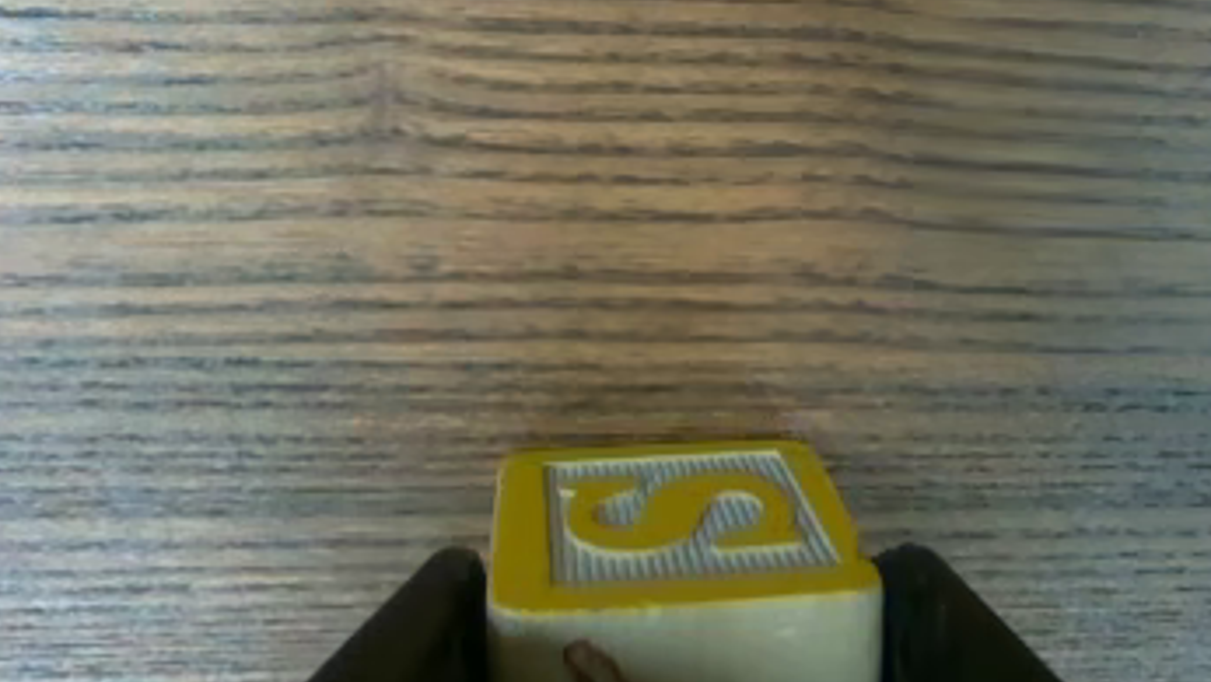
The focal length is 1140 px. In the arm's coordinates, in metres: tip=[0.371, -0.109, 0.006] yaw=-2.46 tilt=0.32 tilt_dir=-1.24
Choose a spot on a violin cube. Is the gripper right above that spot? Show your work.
Violin cube: at (684, 592)
Where the gripper would land: (679, 606)
Offset right in the picture ≈ -0.001 m
Offset up in the picture ≈ 0.007 m
Picture right, in the arm's axes = (cos(yaw), sin(yaw)) = (cos(-2.46), sin(-2.46)) = (-0.777, -0.630)
Picture up, in the arm's axes = (-sin(yaw), cos(yaw)) = (0.630, -0.777)
Move = offset right × picture right + offset up × picture up = -0.001 × (-0.777, -0.630) + 0.007 × (0.630, -0.777) = (0.005, -0.005) m
Goal = tip + move = (0.371, -0.109) + (0.005, -0.005) = (0.376, -0.114) m
Length of the move = √(0.005² + (-0.005)²) = 0.007 m
Lined up (within 0.02 m)? 0.007 < 0.02, so yes
